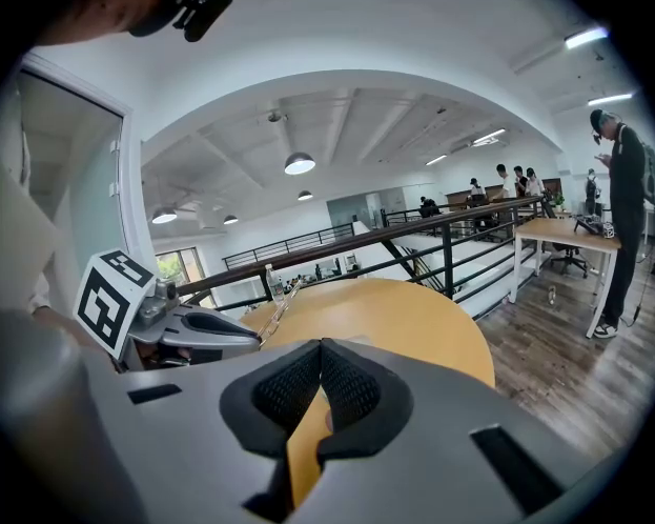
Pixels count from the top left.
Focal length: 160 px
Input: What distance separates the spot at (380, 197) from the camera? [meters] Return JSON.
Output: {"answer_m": 6.2}
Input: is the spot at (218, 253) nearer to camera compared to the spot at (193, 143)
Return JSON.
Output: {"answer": false}
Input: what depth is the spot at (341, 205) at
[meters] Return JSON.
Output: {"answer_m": 6.2}
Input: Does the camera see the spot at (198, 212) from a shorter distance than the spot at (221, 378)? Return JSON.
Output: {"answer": false}
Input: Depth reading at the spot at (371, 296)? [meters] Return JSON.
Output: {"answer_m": 0.7}
